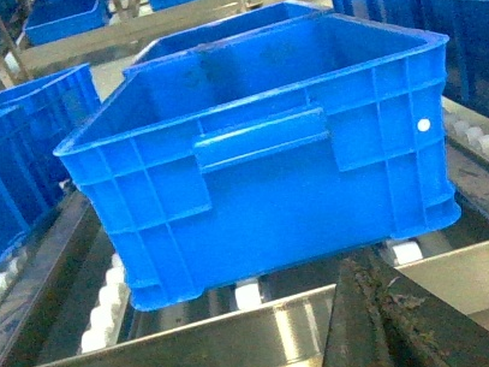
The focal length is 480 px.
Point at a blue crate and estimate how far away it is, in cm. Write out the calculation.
Position in the image: (287, 153)
Opposite edges: (93, 201), (440, 103)
Size in the image = sqrt((440 - 93)^2 + (201 - 103)^2) = 361 px
Actual size: about 29.1 cm
Depth = focal length * actual size / size in the image = 480 * 29.1 / 361 = 38.7 cm
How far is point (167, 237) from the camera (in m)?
0.411
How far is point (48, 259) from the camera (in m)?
0.617
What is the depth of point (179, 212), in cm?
39.9
